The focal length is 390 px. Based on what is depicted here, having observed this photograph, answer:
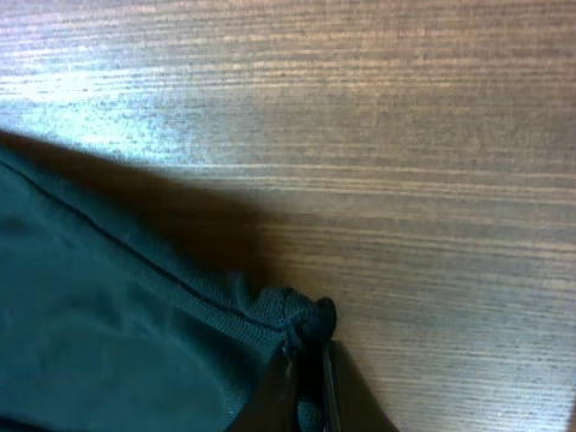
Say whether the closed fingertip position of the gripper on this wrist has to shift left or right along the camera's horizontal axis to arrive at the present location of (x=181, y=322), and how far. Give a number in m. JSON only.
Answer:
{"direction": "left", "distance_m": 0.056}

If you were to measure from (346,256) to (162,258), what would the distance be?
82 mm

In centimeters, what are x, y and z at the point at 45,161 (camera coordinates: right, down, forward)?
(-12.1, -2.7, 20.3)

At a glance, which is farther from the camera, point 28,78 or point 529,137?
point 28,78

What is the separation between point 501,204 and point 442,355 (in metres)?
0.071

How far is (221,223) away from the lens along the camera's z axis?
0.185 m

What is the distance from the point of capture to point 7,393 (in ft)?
0.740

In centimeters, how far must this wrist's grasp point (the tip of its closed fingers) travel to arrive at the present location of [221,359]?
10.0

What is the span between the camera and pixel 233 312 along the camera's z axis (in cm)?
16.5

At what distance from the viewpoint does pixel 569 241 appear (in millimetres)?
149

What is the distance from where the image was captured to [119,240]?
0.184m

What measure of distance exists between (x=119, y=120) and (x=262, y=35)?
79 mm

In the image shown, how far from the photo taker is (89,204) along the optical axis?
0.190m

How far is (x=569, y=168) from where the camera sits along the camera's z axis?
5.76 inches

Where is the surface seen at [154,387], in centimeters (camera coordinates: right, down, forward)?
(-6.7, 8.6, 20.0)

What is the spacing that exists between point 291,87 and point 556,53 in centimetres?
10.6

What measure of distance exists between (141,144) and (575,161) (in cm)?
18.9

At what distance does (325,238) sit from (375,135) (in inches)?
1.96

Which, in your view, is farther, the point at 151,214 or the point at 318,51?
the point at 151,214

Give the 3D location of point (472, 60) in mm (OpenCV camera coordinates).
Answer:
(74, -62, 150)

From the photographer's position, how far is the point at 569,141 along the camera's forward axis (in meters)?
0.145

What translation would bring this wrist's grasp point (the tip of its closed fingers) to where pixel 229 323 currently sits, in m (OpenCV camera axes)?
(-0.032, 0.011, 0.074)

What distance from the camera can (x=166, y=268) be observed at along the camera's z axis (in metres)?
0.177

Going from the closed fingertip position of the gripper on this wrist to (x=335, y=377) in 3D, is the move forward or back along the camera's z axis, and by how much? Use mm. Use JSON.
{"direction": "back", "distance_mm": 24}

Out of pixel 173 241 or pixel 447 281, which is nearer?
pixel 447 281
